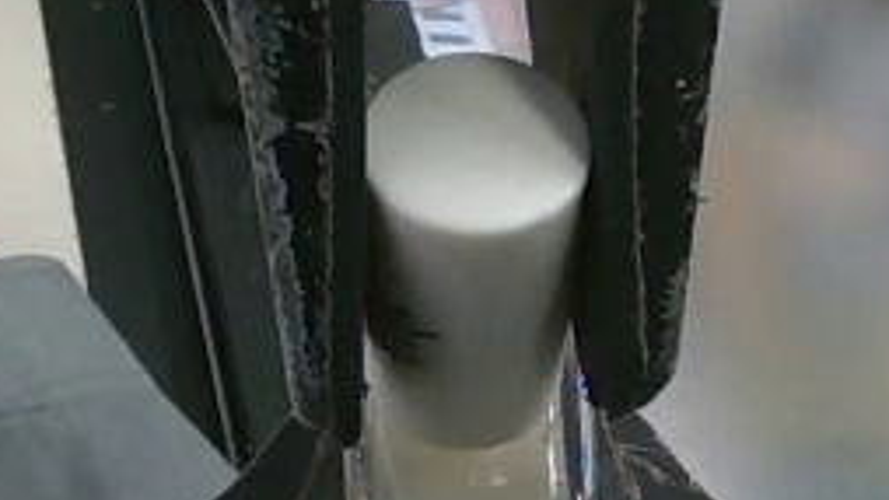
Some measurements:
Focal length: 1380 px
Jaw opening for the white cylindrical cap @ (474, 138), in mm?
Close to 14mm.
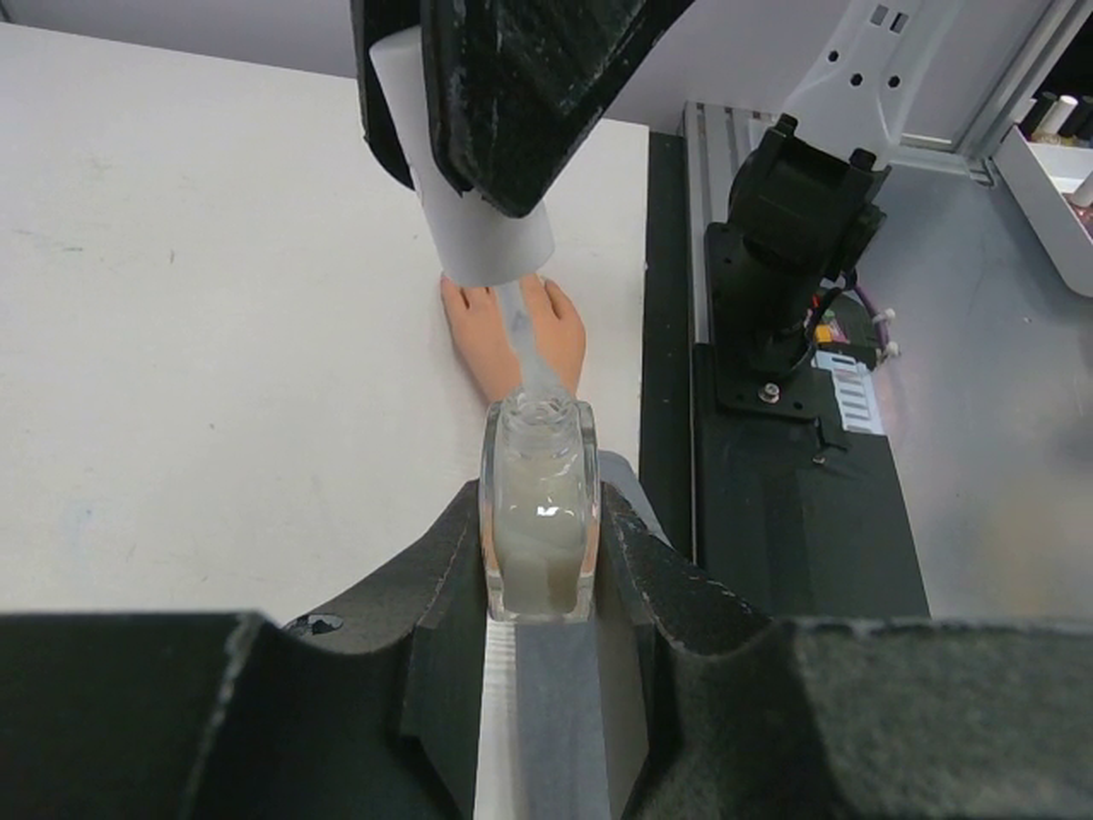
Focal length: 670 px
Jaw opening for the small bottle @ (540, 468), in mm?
Close to 21mm.
